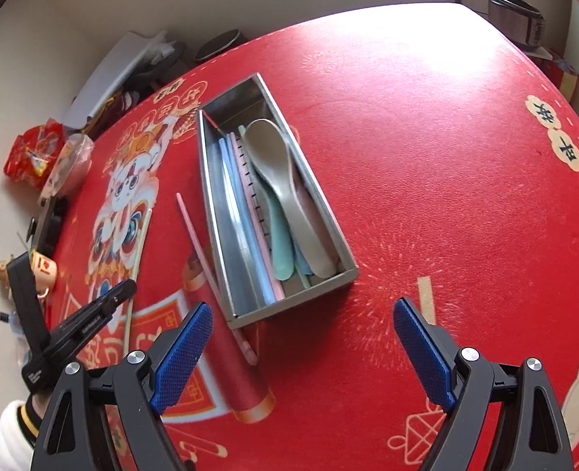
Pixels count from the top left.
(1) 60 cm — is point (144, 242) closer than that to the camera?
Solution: yes
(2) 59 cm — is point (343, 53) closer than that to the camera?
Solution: yes
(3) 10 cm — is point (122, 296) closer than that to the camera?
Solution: no
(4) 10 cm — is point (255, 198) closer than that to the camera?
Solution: no
